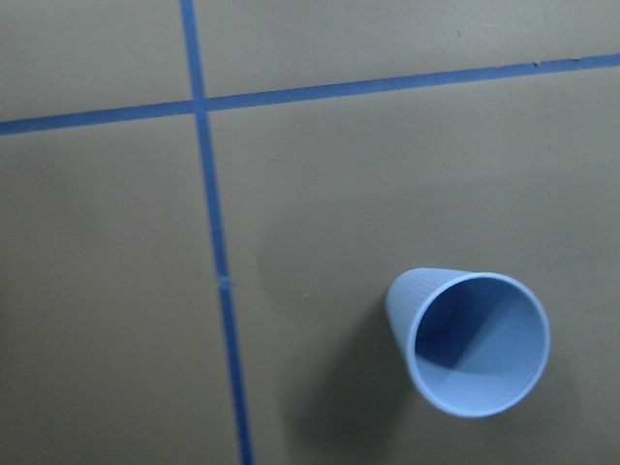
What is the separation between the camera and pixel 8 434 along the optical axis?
1.132 feet

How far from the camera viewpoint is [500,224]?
36.4 centimetres

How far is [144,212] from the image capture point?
34.3cm

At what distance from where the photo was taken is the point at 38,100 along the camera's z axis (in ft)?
1.087

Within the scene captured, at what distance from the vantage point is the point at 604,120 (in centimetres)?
36.4

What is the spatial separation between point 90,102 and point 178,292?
15.6 centimetres

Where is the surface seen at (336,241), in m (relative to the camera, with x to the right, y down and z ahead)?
(0.021, 0.005, 0.355)

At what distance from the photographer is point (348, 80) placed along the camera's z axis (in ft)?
1.140

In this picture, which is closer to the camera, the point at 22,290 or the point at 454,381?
the point at 454,381

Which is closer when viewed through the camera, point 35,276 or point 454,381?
point 454,381

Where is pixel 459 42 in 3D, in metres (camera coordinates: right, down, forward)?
(0.116, -0.151, 0.352)

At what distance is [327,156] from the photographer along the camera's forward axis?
350 mm

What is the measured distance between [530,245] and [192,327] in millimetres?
279

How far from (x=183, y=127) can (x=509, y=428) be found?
1.178ft

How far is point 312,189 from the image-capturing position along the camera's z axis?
0.351 metres

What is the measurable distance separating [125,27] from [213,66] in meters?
0.070

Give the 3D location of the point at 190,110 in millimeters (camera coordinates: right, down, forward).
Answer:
(-91, -94, 340)

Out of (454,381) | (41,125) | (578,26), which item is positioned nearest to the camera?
(454,381)

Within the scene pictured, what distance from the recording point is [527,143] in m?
0.361

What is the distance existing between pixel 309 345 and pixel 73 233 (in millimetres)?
200

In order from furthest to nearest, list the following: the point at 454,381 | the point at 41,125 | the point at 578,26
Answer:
1. the point at 578,26
2. the point at 41,125
3. the point at 454,381

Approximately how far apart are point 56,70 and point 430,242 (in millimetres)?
312

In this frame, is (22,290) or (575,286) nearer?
(22,290)
